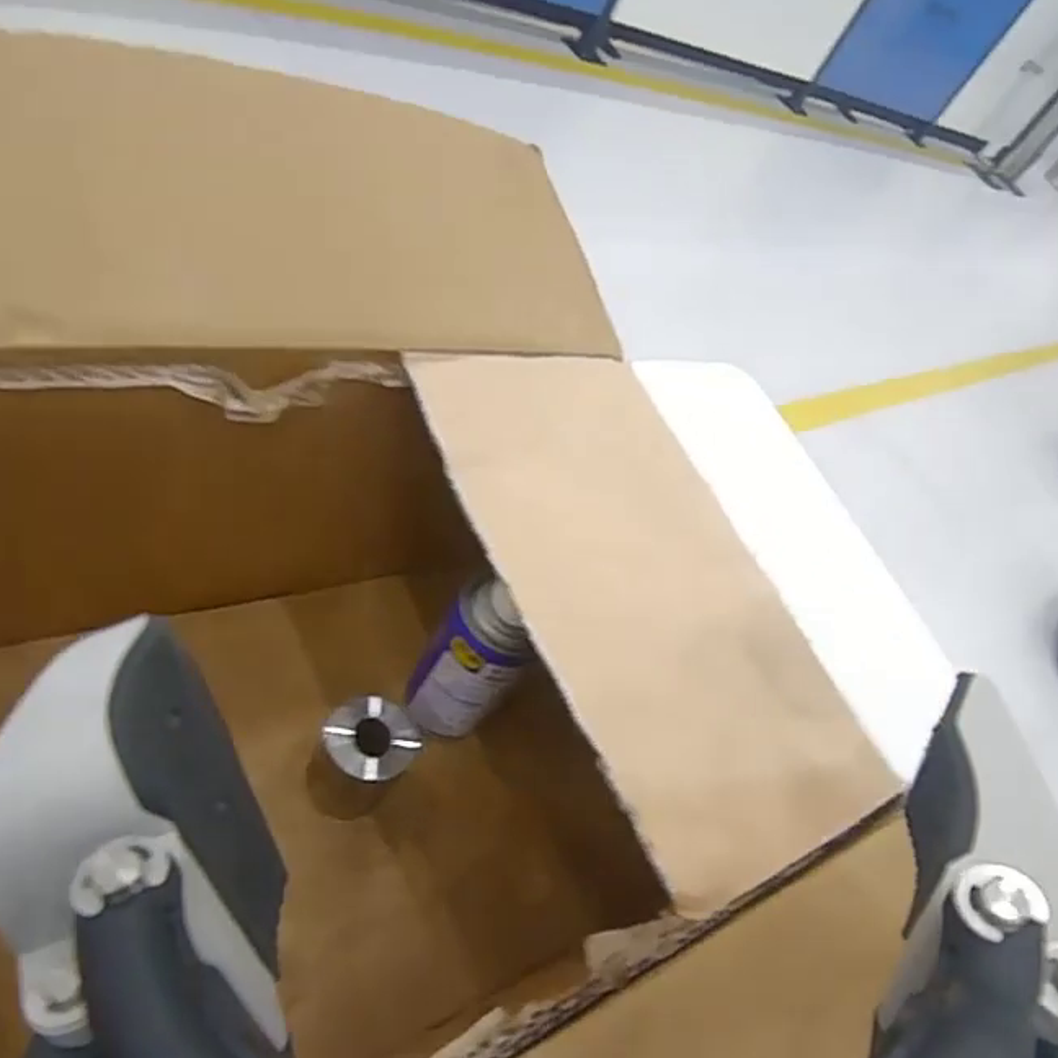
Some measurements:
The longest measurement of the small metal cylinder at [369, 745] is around 5.8 centimetres.
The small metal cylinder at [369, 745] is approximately 3.7 centimetres in width.
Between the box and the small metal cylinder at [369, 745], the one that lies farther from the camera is the small metal cylinder.
